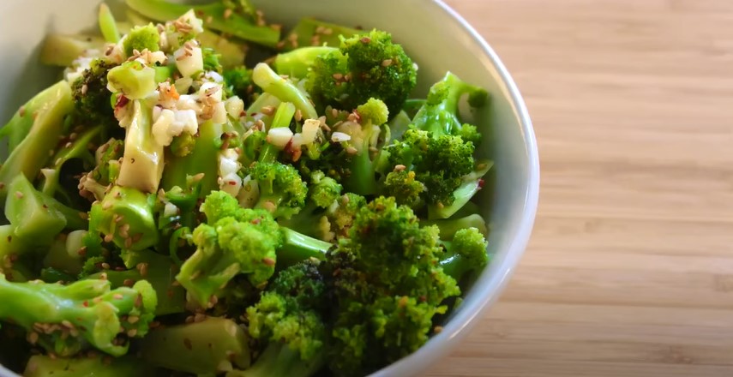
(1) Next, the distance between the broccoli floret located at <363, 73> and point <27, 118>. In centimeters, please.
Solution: 12.8cm
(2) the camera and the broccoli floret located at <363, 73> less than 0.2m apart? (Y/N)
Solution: N
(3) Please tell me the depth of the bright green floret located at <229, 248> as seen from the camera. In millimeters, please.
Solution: 306mm
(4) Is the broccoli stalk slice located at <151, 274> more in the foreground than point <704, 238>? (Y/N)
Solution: Y
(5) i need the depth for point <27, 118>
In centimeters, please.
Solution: 38.2cm
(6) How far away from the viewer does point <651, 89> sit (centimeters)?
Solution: 49.3cm
